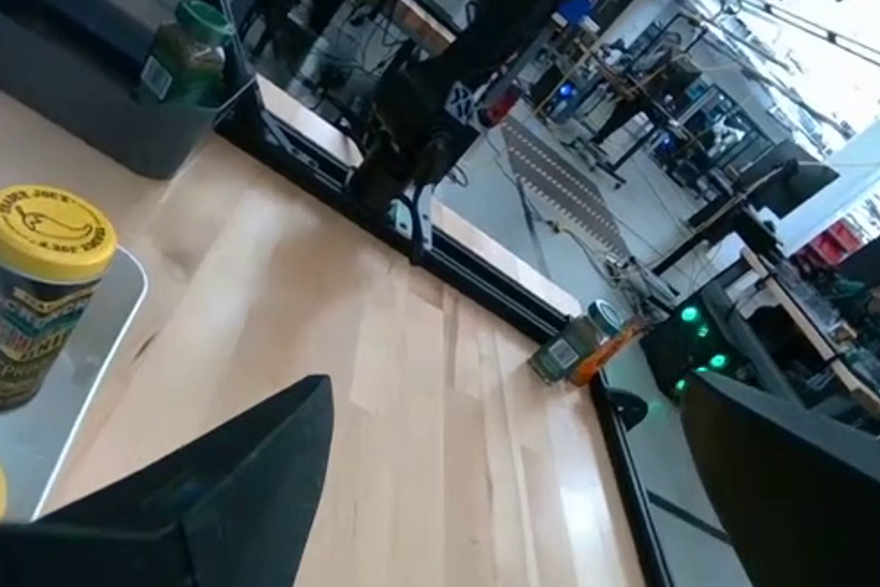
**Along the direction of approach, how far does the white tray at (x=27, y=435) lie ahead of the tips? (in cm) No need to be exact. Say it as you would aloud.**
fifteen centimetres

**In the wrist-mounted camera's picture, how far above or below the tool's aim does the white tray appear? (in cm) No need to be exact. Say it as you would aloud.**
down: ten centimetres

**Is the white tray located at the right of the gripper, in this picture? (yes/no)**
no

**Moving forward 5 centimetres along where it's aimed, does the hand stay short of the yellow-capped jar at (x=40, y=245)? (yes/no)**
yes

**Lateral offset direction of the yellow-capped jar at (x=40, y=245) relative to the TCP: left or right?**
left

